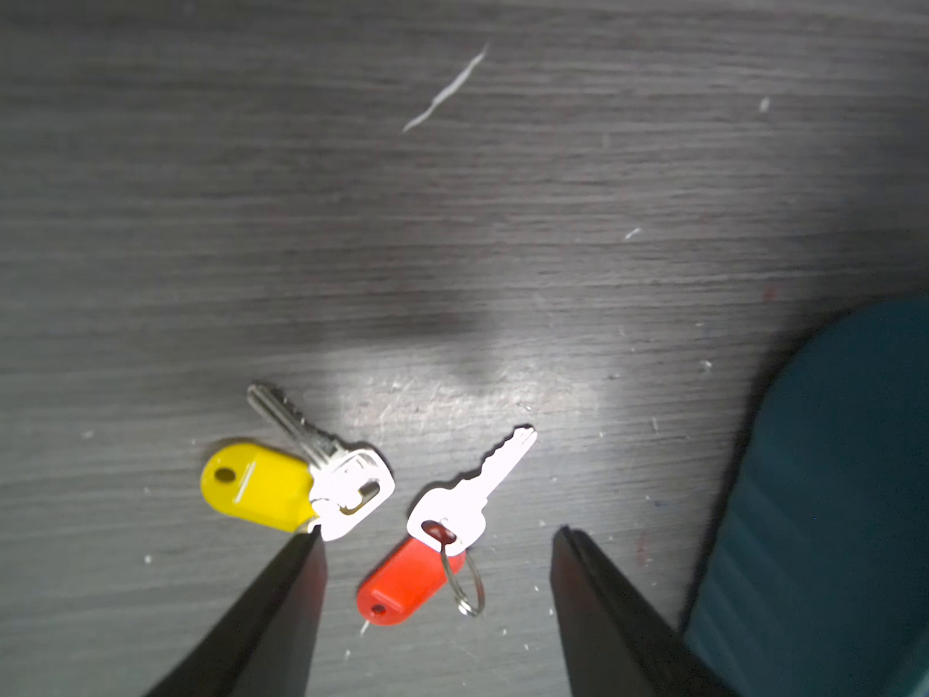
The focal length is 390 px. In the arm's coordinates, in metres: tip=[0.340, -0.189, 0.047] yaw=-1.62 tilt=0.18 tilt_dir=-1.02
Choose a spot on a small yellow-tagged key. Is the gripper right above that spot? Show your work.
Small yellow-tagged key: at (256, 482)
Spot straight below the gripper: (413, 463)
Error right in the image ≈ -0.047 m
Error up in the image ≈ 0.002 m
Image right, in the arm's axes = (cos(yaw), sin(yaw)) = (cos(-1.62), sin(-1.62)) = (-0.049, -0.999)
Image up, in the arm's axes = (-sin(yaw), cos(yaw)) = (0.999, -0.049)
Move = error right × image right + error up × image up = -0.047 × (-0.049, -0.999) + 0.002 × (0.999, -0.049) = (0.004, 0.047) m
Target = tip + move = (0.340, -0.189) + (0.004, 0.047) = (0.344, -0.142) m
Distance to move = √(0.004² + 0.047²) = 0.047 m
Lined up (within 0.02 m)? 0.047 ≥ 0.02, so no
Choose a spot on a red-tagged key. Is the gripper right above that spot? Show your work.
Red-tagged key: at (407, 579)
Spot straight below the gripper: (413, 463)
Error right in the image ≈ -0.003 m
Error up in the image ≈ -0.046 m
Image right, in the arm's axes = (cos(yaw), sin(yaw)) = (cos(-1.62), sin(-1.62)) = (-0.049, -0.999)
Image up, in the arm's axes = (-sin(yaw), cos(yaw)) = (0.999, -0.049)
Move = error right × image right + error up × image up = -0.003 × (-0.049, -0.999) + (-0.046) × (0.999, -0.049) = (-0.046, 0.005) m
Target = tip + move = (0.340, -0.189) + (-0.046, 0.005) = (0.294, -0.184) m
Distance to move = √((-0.046)² + 0.005²) = 0.046 m
Lined up (within 0.02 m)? 0.046 ≥ 0.02, so no
